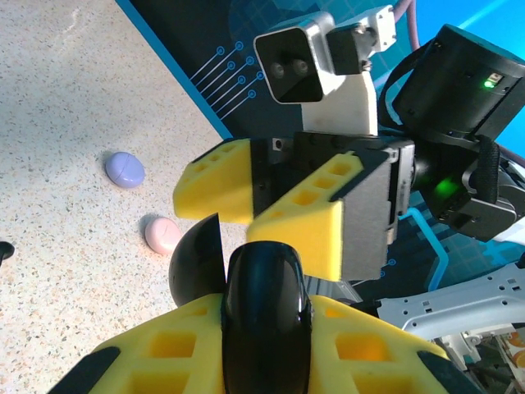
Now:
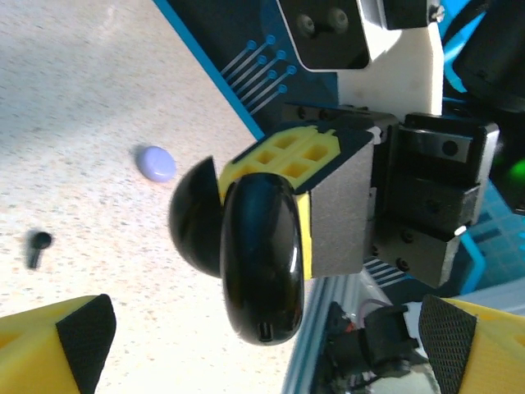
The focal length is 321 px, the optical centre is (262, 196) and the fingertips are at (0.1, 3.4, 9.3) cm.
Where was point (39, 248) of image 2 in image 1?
[2, 258]
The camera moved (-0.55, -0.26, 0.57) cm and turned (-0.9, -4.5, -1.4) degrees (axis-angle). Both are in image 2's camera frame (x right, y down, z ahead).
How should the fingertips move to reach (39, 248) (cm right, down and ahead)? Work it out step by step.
In image 1: (2, 258)
Lens distortion: small
Corrected for the turn = (2, 258) rotated by (0.9, 4.5, 1.4) degrees = (41, 244)
Shift in y = 244 - 248 = -4 px, too small to triangulate
Depth by eye: about 27.0 cm
Right of the camera: about -19.0 cm
Down from the camera: about 4.4 cm
From the fingertips = (right, down, depth) - fingertips = (-19.0, 4.4, 27.0) - (0.1, 3.4, 9.3) = (-19.1, 1.0, 17.7) cm
Would the fingertips close on that exact spot? no
